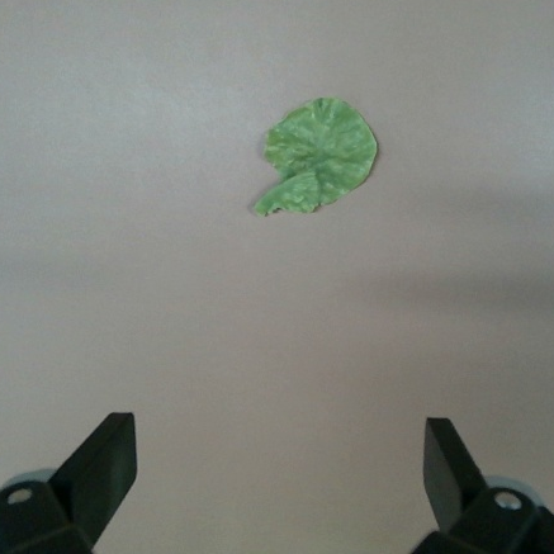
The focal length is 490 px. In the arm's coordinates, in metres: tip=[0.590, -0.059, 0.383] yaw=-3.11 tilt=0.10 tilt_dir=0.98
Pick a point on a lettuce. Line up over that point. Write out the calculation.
Lettuce: pixel (320, 156)
Where the gripper would land: (323, 252)
Gap right in the image ≈ -0.002 m
Gap up in the image ≈ 0.104 m
Image right, in the arm's axes = (cos(yaw), sin(yaw)) = (cos(-3.11), sin(-3.11)) = (-1.000, -0.032)
Image up, in the arm's axes = (-sin(yaw), cos(yaw)) = (0.032, -1.000)
Move = gap right × image right + gap up × image up = -0.002 × (-1.000, -0.032) + 0.104 × (0.032, -1.000) = (0.005, -0.104) m
Goal = tip + move = (0.590, -0.059) + (0.005, -0.104) = (0.595, -0.163) m
Distance to move = √(0.005² + (-0.104)²) = 0.104 m
Lined up before the move (within 0.02 m)? 0.104 ≥ 0.02, so no
